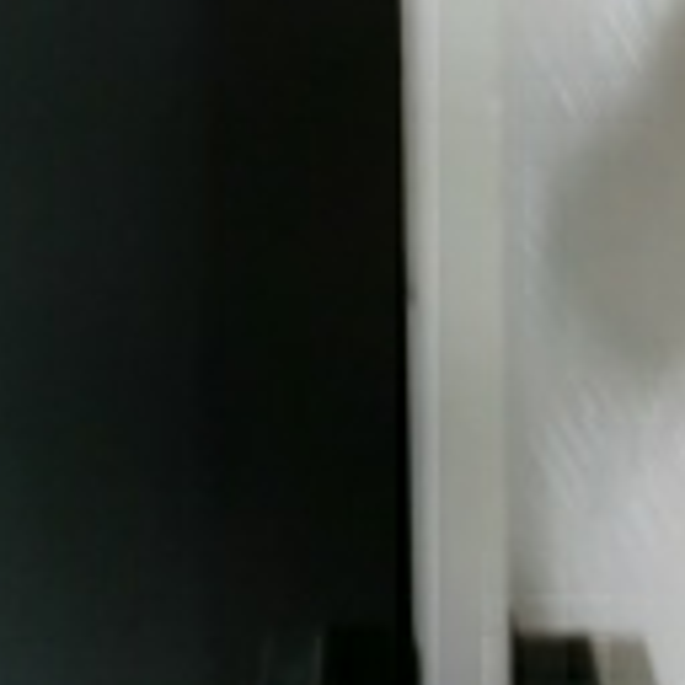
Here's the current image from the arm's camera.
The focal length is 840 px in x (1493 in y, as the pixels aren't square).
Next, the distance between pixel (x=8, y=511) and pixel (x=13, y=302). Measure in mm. 13 mm
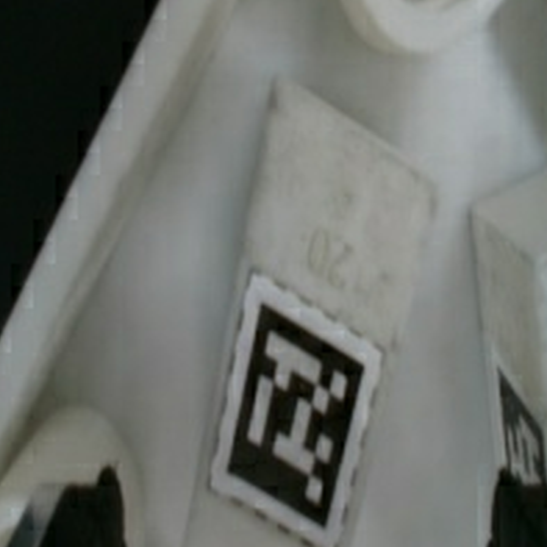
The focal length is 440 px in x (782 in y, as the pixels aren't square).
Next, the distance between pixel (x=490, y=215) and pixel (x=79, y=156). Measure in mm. 97 mm
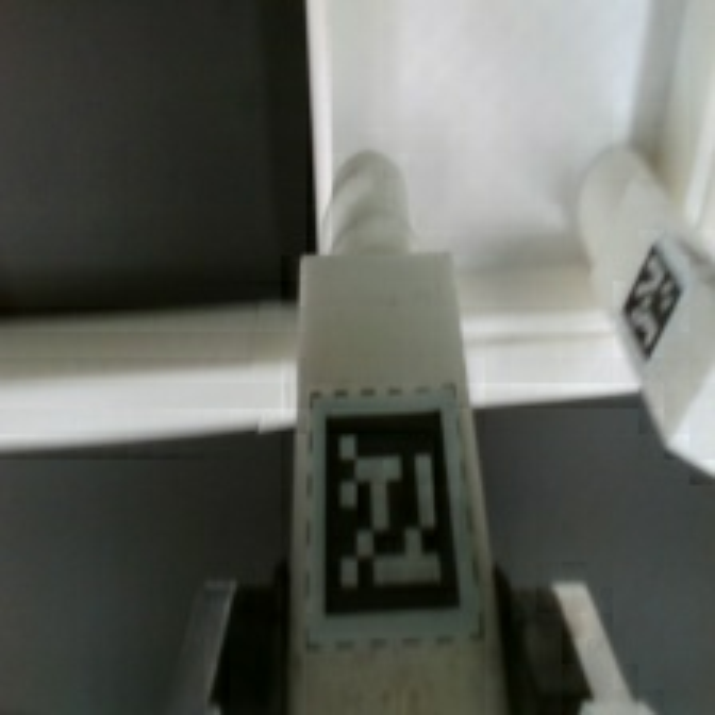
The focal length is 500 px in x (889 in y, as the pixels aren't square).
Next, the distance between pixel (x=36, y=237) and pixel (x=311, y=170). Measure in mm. 129 mm
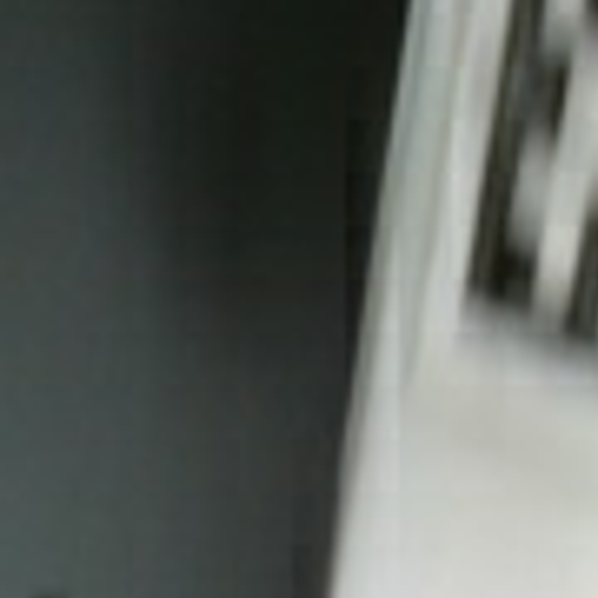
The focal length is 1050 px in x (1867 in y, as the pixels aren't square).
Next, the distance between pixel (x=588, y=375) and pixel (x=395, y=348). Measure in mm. 14 mm
